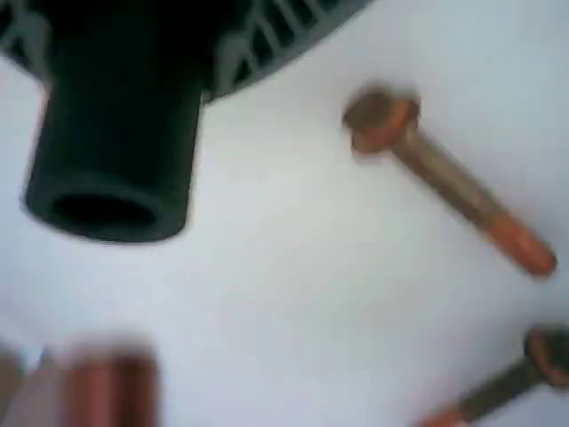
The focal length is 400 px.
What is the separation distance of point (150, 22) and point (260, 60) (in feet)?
0.064

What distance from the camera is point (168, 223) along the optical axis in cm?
6.3

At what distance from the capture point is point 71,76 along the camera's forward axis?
2.40 inches

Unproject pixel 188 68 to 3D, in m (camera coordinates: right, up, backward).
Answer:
(-0.018, 0.024, -0.068)

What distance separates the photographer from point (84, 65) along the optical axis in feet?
0.200

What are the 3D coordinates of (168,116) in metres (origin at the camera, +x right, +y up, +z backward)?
(-0.020, 0.015, -0.062)

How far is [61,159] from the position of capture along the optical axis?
0.056 metres

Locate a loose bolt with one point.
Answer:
[444, 182]

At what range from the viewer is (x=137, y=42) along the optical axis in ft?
0.207

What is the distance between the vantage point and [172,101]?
0.064 meters

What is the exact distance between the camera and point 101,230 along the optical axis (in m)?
0.065

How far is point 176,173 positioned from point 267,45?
30mm

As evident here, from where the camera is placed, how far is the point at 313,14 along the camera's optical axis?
0.229 ft

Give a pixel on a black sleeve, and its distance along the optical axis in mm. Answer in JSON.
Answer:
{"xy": [111, 151], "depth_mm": 56}

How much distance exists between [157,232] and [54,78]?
0.029m
